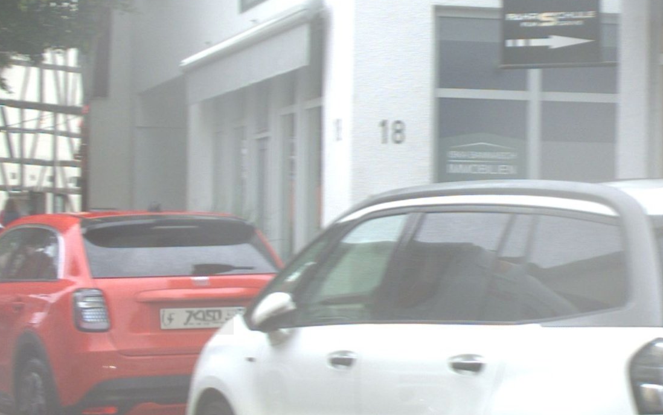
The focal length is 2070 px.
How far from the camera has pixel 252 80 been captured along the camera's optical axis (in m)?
21.2

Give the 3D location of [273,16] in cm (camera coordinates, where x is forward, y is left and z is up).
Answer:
(2126, 59, 194)

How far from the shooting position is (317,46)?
60.5 feet

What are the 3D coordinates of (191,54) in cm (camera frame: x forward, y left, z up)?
(2595, 175, 190)

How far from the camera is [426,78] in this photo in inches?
690

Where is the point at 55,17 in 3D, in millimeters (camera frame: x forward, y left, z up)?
(23447, 3108, 2129)

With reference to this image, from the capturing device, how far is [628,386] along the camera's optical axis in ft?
22.5

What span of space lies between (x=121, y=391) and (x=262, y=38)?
898 centimetres

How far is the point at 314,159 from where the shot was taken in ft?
63.4

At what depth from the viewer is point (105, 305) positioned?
11950mm

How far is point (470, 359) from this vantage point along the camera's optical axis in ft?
25.3

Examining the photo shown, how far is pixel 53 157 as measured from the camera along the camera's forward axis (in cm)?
5922

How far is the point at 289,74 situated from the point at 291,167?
1.22 metres

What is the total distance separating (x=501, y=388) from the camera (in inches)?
295
